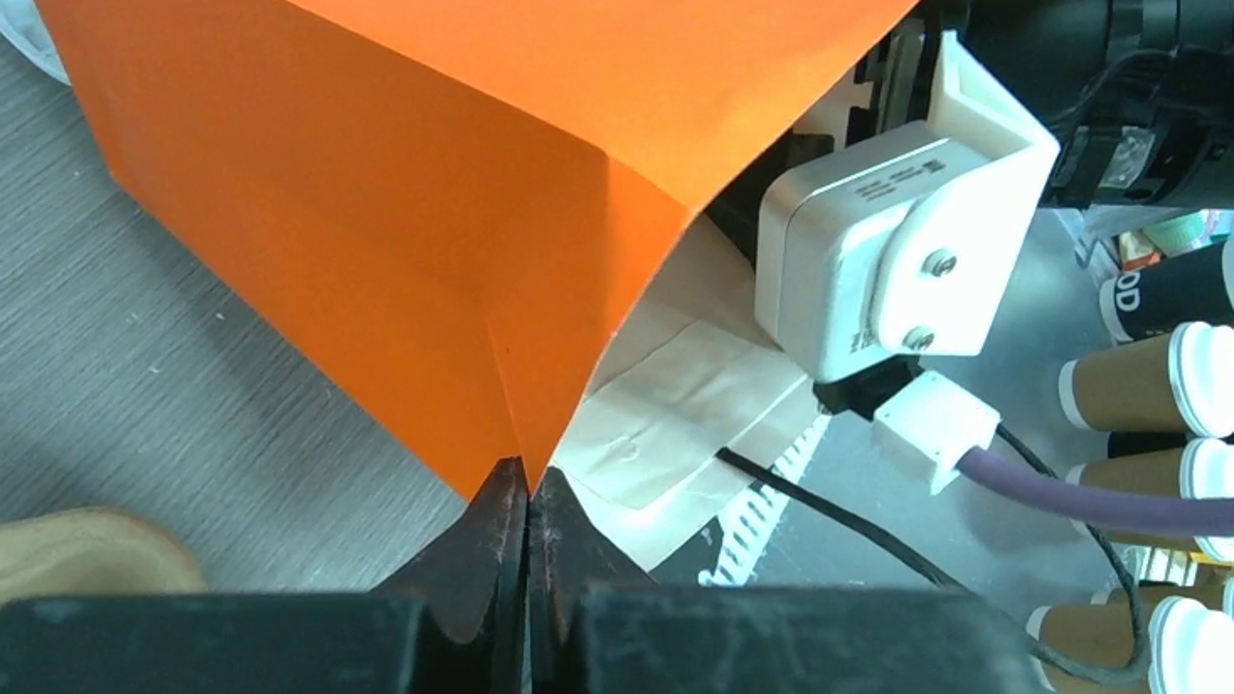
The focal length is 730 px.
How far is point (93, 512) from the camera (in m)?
0.22
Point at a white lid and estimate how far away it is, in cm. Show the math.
Pixel: (1207, 366)
Edges: (1209, 325), (1209, 437)
Apparent size = 437 - 325 = 112 px
Physical size ≈ 8.6 cm
Distance = focal length * physical size / apparent size = 730 * 8.6 / 112 = 56.1 cm
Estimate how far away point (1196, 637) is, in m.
0.47
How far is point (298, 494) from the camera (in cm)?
31.7
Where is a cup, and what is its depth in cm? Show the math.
Pixel: (1164, 383)
Edges: (1154, 337), (1154, 432)
Apparent size = 432 - 337 = 95 px
Physical size ≈ 7.4 cm
Distance = focal length * physical size / apparent size = 730 * 7.4 / 95 = 56.9 cm
